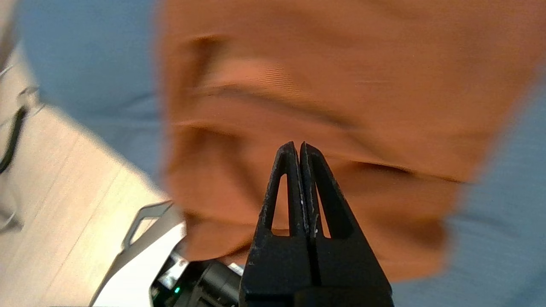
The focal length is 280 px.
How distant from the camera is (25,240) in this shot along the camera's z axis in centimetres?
109.8

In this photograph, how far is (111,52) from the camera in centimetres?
25.7

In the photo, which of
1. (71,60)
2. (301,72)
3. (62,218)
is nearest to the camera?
(301,72)

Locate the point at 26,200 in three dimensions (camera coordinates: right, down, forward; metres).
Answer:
(-0.990, 0.183, 1.088)

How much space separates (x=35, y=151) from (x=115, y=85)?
112.7 centimetres

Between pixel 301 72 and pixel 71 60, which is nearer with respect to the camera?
pixel 301 72

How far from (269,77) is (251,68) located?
0.62 inches

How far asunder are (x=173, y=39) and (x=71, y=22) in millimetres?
130

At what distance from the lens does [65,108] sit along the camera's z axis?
12.11 inches

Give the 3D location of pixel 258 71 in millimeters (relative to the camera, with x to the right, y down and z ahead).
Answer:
(-12, -63, 208)

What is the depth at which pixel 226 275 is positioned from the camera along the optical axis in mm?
677

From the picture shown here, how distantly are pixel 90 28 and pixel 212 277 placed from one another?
59.2cm

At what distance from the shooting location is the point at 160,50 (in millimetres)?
239

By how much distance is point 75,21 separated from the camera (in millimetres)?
266

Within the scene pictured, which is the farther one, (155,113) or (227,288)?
(227,288)

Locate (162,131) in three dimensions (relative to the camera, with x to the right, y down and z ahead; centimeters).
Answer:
(-10.3, -2.2, 25.3)

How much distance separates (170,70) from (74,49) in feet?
0.411

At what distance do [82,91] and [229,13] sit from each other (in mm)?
190

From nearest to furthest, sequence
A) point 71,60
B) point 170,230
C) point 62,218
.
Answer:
point 71,60 < point 170,230 < point 62,218

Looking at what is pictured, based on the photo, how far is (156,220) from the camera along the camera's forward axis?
2.274 ft

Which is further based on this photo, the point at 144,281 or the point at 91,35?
the point at 144,281

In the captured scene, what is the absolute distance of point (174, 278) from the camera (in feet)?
2.276

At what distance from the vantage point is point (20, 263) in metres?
1.105
